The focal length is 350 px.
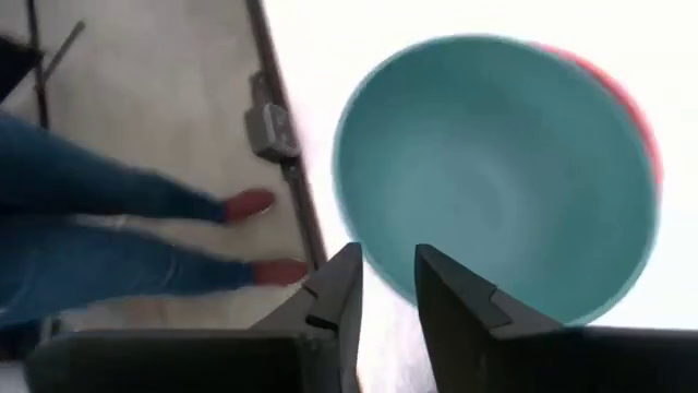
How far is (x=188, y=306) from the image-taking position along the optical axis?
1.362 meters

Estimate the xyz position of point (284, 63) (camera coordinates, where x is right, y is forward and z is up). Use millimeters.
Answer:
(-81, 396, 151)

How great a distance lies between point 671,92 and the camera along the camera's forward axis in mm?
279

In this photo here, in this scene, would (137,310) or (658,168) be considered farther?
(137,310)

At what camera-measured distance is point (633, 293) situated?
0.897 ft

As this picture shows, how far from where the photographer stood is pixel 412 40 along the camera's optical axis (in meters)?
0.351

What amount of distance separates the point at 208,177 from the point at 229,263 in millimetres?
451

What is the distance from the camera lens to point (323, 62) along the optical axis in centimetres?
38.0

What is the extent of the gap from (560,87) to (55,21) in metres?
2.397

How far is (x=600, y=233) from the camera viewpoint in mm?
195

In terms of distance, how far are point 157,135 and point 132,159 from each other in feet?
0.530

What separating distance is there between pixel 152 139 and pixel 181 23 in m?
0.510

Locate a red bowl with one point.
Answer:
(635,108)

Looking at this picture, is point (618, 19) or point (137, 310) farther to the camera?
point (137, 310)

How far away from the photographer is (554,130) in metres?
0.215

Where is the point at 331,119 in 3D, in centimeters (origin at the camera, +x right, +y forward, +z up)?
(-2.6, 37.0, 8.3)

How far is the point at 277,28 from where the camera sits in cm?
40.4

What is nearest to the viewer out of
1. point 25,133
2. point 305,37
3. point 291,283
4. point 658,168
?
point 658,168
